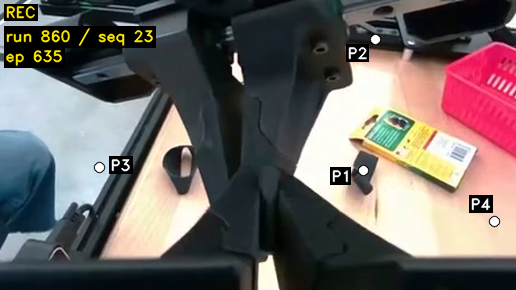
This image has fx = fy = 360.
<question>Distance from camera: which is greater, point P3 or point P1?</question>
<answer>Point P3.</answer>
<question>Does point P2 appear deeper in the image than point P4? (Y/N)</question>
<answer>Y.</answer>
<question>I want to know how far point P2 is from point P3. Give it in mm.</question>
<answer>1153 millimeters.</answer>
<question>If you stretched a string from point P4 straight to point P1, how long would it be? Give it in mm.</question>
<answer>123 millimeters.</answer>
